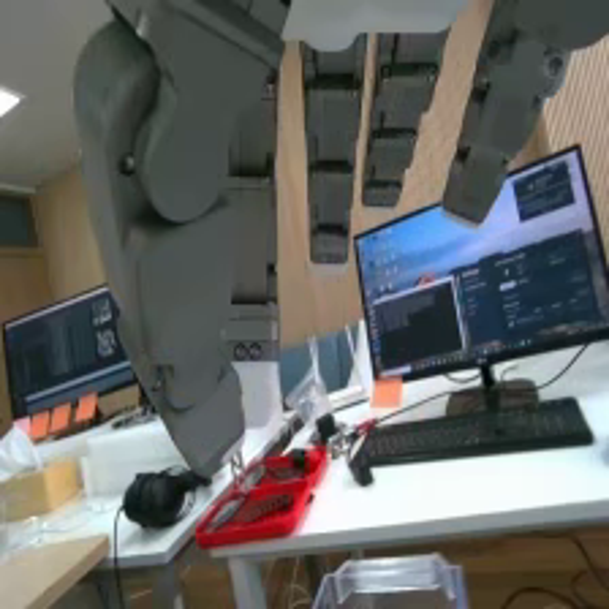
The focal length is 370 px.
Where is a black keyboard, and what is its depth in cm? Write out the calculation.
Location: (555, 422)
Endpoints: (353, 458), (583, 418)
Size in the image = √((583 − 353)² + (458 − 418)²) = 233 px
Actual size ≈ 42.8 cm
Depth = focal length × actual size / size in the image = 370 × 42.8 / 233 = 68.0 cm
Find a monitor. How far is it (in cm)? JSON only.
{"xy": [72, 349], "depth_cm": 148.8}
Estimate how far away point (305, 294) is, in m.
2.914
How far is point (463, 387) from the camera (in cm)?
104.7
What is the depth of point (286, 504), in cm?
71.9
